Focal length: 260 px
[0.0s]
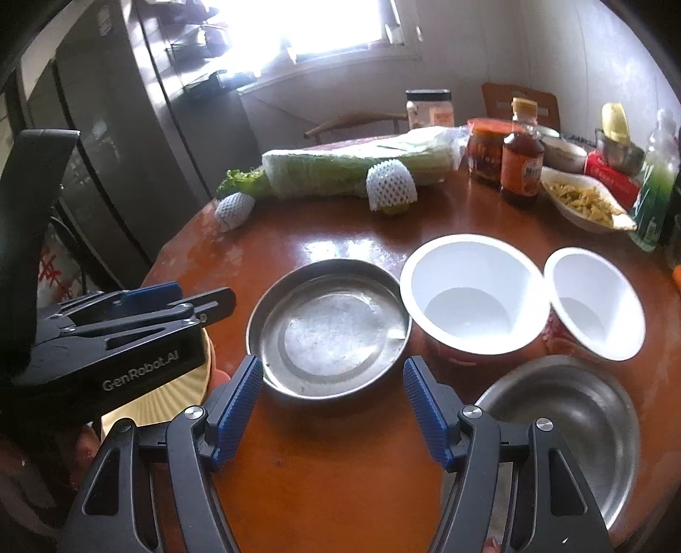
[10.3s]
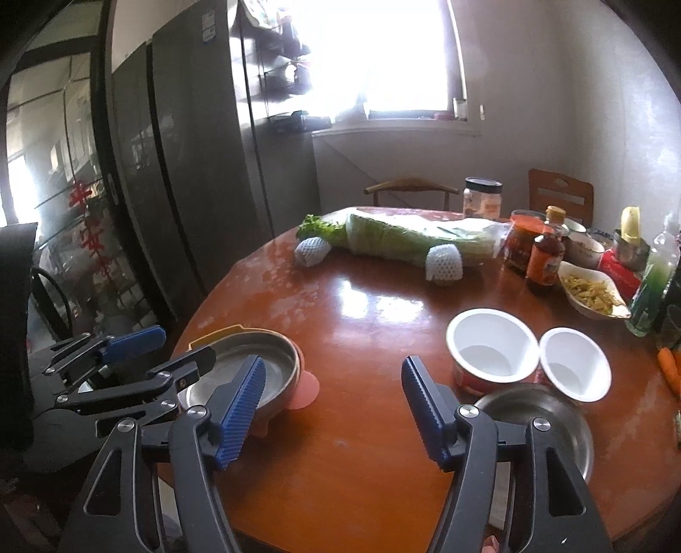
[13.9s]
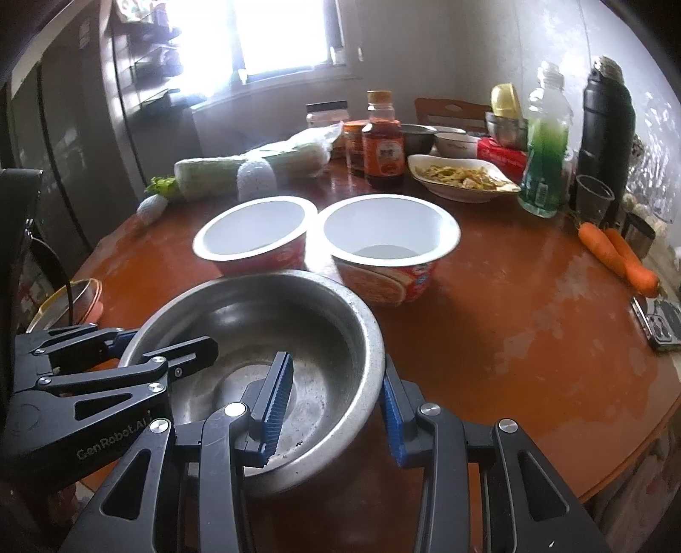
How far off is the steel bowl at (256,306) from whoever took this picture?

172 millimeters

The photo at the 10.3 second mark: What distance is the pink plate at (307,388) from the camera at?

248 millimeters

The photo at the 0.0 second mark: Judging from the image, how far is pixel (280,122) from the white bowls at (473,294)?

1317 millimeters

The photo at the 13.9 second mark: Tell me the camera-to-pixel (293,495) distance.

104 millimeters

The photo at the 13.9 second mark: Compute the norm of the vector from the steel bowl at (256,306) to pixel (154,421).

113 millimeters

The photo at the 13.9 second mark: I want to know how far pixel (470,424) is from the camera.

74 millimeters

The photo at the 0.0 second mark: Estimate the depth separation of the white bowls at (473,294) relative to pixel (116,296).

80 millimeters

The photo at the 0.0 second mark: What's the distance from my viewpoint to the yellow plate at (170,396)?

188 millimeters

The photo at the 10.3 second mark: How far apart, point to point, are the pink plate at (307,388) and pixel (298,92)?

1251 millimeters

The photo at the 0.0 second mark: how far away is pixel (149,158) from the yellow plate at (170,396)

858 millimeters

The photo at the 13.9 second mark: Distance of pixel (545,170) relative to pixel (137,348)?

460 millimeters

